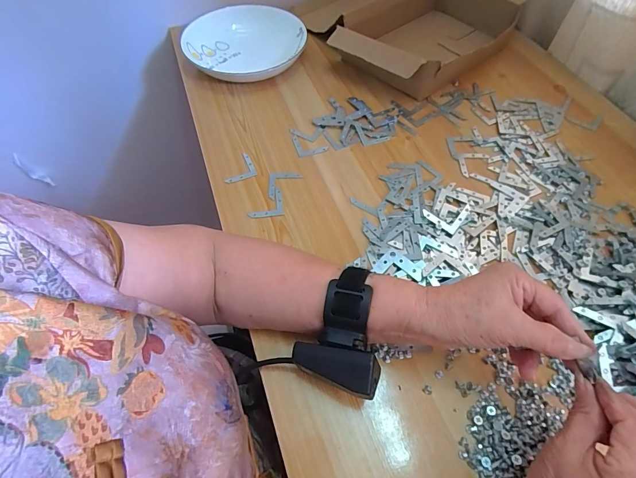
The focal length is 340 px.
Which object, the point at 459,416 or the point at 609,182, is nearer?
the point at 459,416

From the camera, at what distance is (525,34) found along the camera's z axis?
2.212 ft

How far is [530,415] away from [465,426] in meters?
0.057

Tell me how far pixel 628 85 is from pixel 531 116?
0.550 ft

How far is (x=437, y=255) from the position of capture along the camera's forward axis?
1.206 feet

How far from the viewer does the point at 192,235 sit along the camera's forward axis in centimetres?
30.0

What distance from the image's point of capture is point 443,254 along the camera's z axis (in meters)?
0.368

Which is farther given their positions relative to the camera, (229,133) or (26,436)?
(229,133)

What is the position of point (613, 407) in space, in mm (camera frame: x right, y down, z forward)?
(188, 107, 218)

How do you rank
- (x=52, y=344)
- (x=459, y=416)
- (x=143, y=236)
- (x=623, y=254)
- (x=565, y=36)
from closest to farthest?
1. (x=52, y=344)
2. (x=143, y=236)
3. (x=459, y=416)
4. (x=623, y=254)
5. (x=565, y=36)

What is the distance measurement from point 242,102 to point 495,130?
1.252ft

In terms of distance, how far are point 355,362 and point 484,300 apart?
4.17 inches

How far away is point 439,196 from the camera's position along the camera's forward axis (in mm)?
421

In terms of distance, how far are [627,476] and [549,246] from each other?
0.813 ft

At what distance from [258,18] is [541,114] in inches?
19.58

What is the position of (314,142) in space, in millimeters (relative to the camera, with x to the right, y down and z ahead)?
(-5, -136, 481)

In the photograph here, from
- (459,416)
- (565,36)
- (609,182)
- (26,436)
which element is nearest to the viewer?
(26,436)

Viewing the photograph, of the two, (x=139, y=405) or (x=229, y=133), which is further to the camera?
(x=229, y=133)

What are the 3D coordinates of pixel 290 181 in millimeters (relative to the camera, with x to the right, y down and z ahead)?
(-35, -73, 439)

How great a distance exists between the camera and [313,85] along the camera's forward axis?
55.3 centimetres

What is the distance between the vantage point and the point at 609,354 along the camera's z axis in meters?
0.309

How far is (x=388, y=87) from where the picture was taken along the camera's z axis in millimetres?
532

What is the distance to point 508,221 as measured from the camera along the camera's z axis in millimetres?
405
